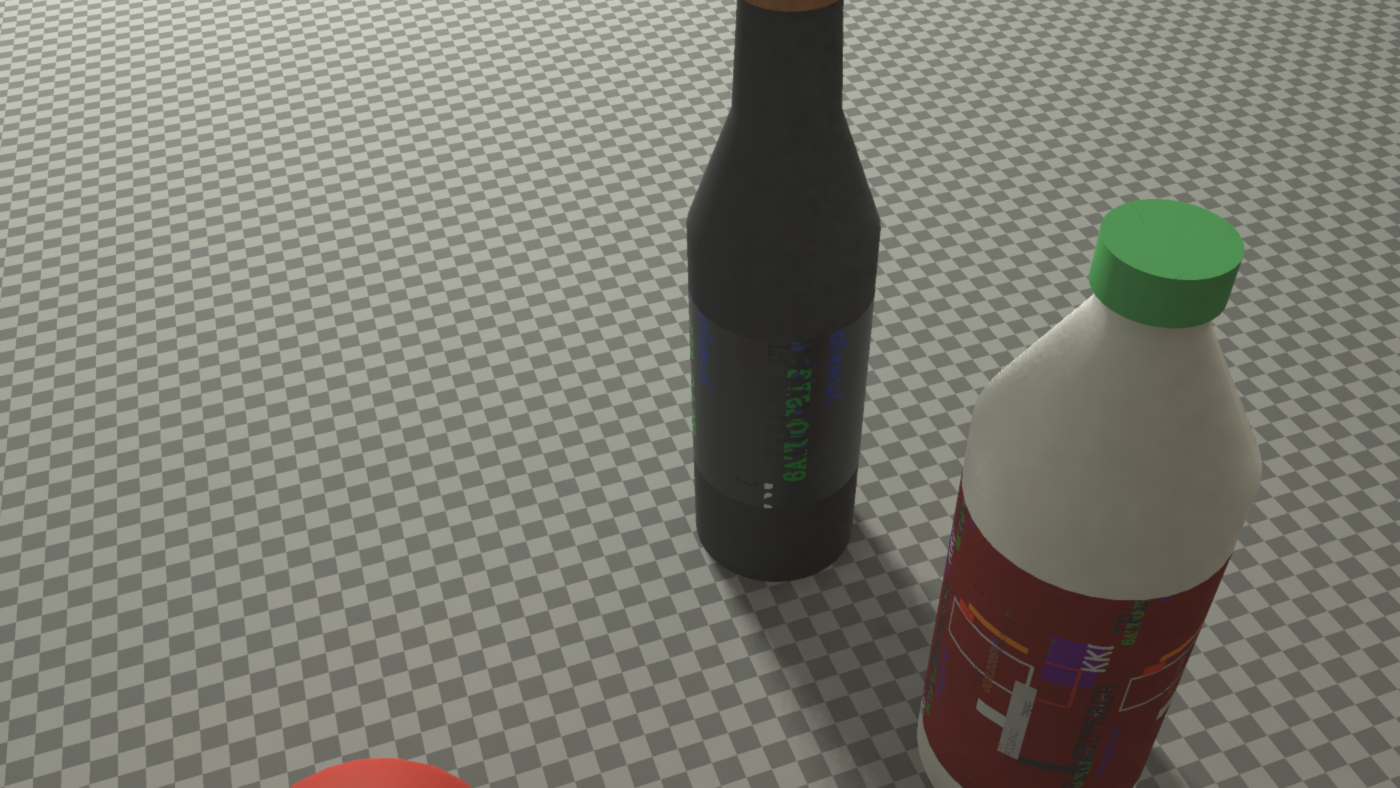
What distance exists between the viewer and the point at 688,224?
384mm

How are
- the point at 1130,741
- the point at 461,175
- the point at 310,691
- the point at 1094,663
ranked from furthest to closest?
the point at 461,175
the point at 310,691
the point at 1130,741
the point at 1094,663

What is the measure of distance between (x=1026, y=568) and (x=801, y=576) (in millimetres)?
159

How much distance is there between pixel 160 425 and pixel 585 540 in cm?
19.5

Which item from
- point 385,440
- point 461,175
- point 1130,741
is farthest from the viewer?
point 461,175

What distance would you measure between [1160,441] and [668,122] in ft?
1.529

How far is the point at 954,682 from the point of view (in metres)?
0.357

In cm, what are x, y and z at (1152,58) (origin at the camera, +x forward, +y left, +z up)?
(74.4, -26.9, 19.9)

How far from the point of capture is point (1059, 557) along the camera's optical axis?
297 mm

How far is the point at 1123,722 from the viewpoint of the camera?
33.7 centimetres

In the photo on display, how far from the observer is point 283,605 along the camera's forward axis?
454 millimetres

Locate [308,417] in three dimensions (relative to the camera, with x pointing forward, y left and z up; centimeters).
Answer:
(52.7, 16.5, -1.0)

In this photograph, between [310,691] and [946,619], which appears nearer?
[946,619]

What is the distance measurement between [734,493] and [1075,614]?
0.492 ft

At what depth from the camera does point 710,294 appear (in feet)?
1.250

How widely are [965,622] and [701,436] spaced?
125mm

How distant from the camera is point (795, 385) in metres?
0.392

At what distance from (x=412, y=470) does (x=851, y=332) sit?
205 mm

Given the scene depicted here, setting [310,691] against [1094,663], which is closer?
[1094,663]

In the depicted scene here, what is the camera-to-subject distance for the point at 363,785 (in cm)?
32.0

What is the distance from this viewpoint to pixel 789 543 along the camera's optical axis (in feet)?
1.454

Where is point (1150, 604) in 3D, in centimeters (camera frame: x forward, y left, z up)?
(30.1, -10.8, -5.1)
